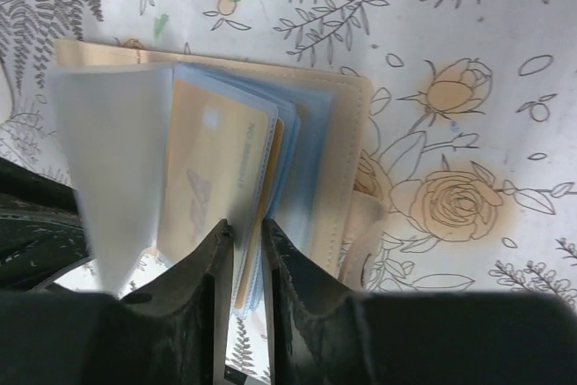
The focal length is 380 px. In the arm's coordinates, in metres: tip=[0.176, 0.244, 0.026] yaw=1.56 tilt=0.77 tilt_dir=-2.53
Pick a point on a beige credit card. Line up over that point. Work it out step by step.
Beige credit card: at (221, 135)
Where the gripper would land: (257, 220)
Offset right in the picture ≈ -0.018 m
Offset up in the picture ≈ 0.034 m
Picture right, in the arm's axes = (cos(yaw), sin(yaw)) = (cos(1.56), sin(1.56)) = (0.011, 1.000)
Picture up, in the arm's axes = (-sin(yaw), cos(yaw)) = (-1.000, 0.011)
Move = offset right × picture right + offset up × picture up = -0.018 × (0.011, 1.000) + 0.034 × (-1.000, 0.011) = (-0.034, -0.018) m
Target = tip + move = (0.176, 0.244) + (-0.034, -0.018) = (0.142, 0.226) m
Length of the move = √((-0.034)² + (-0.018)²) = 0.038 m
Already lined up (within 0.02 m)? 0.038 ≥ 0.02, so no
